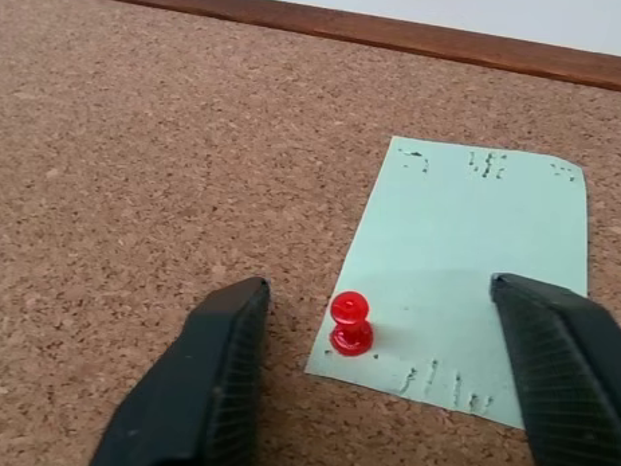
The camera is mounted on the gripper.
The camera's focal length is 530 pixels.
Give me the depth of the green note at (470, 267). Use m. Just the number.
0.110
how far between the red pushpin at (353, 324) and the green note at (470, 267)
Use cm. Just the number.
3.4
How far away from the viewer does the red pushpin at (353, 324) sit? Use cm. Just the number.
9.0
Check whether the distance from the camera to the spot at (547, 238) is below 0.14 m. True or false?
True
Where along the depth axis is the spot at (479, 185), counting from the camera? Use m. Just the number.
0.128
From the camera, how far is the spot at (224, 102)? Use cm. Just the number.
16.0
